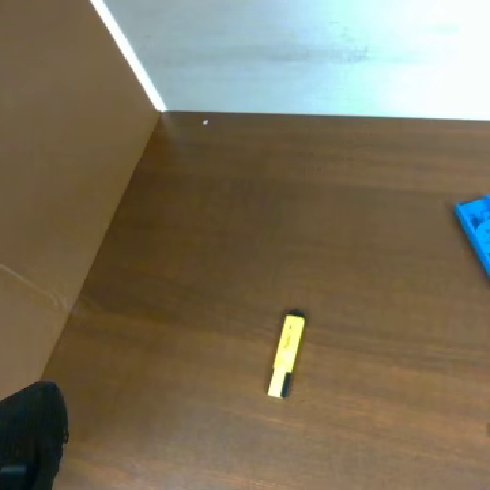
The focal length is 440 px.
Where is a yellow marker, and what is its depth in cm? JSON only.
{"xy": [285, 357], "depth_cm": 58.9}
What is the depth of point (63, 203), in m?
0.673
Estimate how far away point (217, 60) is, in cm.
75.1
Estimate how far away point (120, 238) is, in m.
0.759
